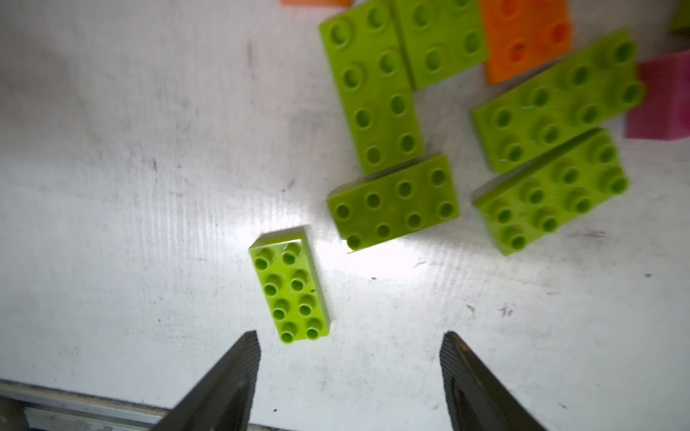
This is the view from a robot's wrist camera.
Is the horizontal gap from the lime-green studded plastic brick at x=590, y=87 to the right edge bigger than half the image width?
No
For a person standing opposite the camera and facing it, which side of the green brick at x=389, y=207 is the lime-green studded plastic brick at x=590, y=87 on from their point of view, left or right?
Left
